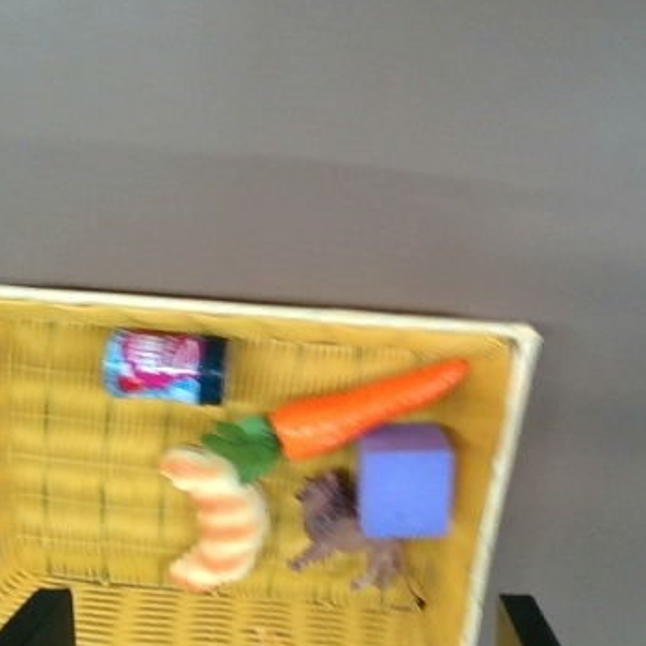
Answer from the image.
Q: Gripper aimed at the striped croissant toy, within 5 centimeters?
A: no
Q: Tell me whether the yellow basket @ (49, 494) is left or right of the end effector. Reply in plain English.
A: My answer: left.
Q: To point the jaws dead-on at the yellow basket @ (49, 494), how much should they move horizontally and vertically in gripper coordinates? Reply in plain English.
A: You'd move 20.9 centimeters to the left and 9.7 centimeters down.
